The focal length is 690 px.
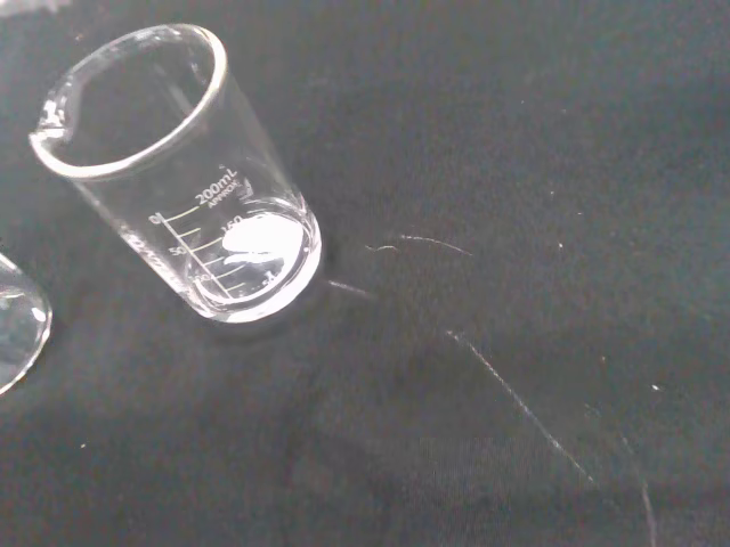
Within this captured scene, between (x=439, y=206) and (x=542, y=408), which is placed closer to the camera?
(x=542, y=408)

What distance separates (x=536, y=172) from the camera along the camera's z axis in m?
0.28

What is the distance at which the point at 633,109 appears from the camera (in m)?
0.28

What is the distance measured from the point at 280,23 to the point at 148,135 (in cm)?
15.5

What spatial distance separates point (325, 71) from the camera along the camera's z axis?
0.35 m

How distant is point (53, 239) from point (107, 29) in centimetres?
16.4

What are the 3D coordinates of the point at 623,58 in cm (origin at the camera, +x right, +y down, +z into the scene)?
(10.7, -9.1, 29.5)

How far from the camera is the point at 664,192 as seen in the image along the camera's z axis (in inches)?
9.99

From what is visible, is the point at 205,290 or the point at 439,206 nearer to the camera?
the point at 205,290

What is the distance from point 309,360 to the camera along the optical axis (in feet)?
0.85

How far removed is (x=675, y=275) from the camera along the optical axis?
0.771 feet

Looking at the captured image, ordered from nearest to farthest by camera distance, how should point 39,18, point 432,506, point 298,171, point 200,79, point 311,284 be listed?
1. point 432,506
2. point 200,79
3. point 311,284
4. point 298,171
5. point 39,18

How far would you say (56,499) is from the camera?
0.26 m

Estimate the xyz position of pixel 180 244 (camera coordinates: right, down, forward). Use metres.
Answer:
(-0.063, -0.010, 0.234)

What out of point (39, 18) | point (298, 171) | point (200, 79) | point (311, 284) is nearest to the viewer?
point (200, 79)

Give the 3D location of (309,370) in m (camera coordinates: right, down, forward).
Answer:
(-0.021, 0.035, 0.257)

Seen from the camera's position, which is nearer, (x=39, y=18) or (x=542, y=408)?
(x=542, y=408)

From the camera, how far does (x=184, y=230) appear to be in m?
0.23

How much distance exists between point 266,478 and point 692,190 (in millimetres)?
181

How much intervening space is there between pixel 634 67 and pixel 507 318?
12.7cm

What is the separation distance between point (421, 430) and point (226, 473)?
0.232ft

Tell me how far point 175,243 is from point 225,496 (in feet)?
0.29

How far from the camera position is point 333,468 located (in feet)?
0.77
